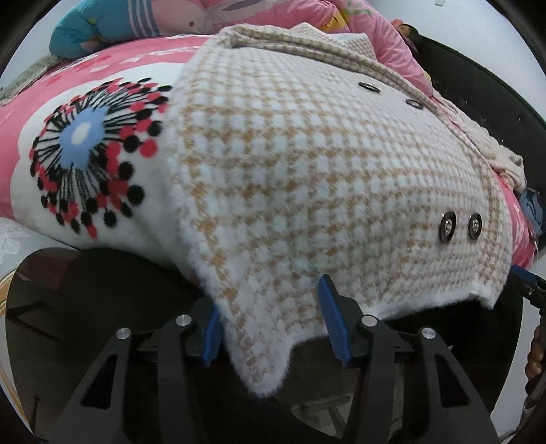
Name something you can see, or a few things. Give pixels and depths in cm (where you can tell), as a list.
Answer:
- paired buttons [474,226]
- houndstooth coat [307,164]: 10.2 cm

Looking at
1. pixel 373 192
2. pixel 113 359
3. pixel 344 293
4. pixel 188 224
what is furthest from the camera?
pixel 344 293

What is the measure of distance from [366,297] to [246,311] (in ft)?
0.305

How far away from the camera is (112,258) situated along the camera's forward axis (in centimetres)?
10.5

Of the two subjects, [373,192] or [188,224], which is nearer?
[188,224]

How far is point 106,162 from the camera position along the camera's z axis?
86 mm

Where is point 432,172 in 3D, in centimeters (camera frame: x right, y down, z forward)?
(12.2, -4.4, 12.2)

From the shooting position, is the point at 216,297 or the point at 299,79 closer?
the point at 216,297

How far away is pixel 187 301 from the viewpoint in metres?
0.121

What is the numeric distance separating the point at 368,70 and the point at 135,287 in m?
0.369

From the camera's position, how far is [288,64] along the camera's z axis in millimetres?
163

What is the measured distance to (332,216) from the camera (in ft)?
0.358

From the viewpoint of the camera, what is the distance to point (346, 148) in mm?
106

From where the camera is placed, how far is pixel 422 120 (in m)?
0.160

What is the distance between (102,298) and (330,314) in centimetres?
12.8

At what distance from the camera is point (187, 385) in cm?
4.5

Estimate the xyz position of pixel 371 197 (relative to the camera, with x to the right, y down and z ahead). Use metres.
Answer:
(0.057, -0.019, 0.110)

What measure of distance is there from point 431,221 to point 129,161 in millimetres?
199
